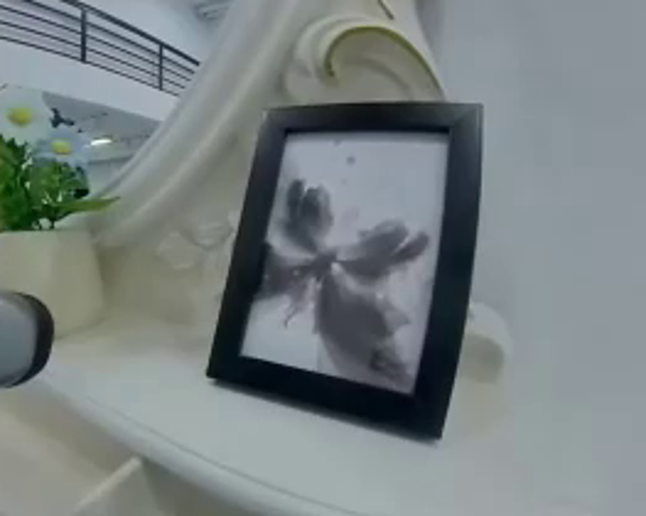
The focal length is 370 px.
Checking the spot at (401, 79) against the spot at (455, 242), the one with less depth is the spot at (455, 242).
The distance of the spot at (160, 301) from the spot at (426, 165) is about 21 cm.
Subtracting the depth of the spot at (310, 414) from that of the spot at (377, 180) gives 3 cm.
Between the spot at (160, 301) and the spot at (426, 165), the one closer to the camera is the spot at (426, 165).
